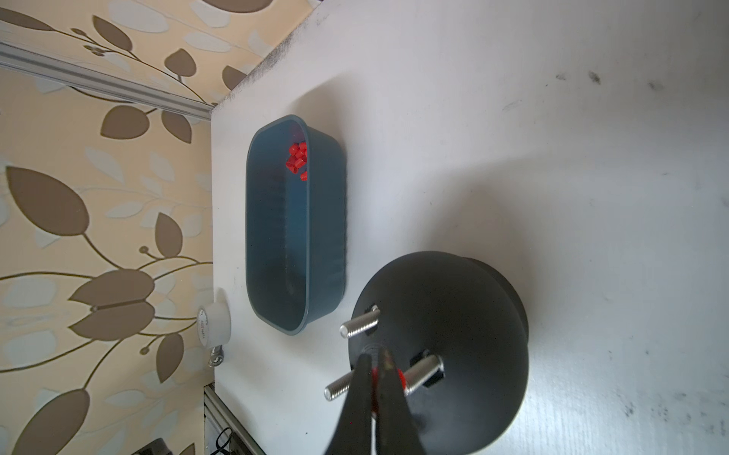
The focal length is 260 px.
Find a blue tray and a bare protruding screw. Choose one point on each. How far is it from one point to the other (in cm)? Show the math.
Blue tray: pixel (294, 211), depth ≈ 41.6 cm
Bare protruding screw: pixel (363, 323), depth ≈ 15.0 cm
Offset across the image ≈ 14.0 cm
Depth offset = 41.6 - 15.0 = 26.6 cm
Total distance = √(offset across the image² + depth offset²) = √(14.0² + 26.6²) = 30.1 cm
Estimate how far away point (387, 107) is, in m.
0.291
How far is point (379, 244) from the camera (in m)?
0.299
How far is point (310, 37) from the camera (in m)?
0.394
